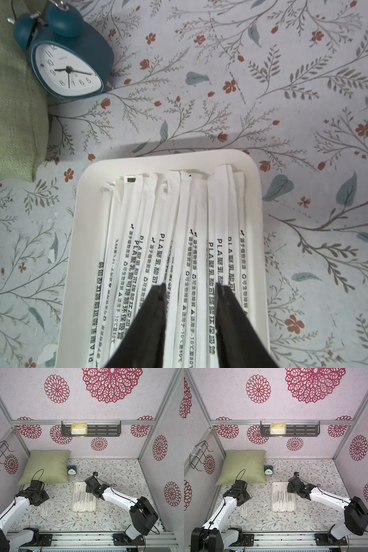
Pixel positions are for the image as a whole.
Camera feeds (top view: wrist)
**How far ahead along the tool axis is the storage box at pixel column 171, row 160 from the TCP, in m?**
0.139 m

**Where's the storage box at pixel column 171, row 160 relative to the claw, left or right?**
Left

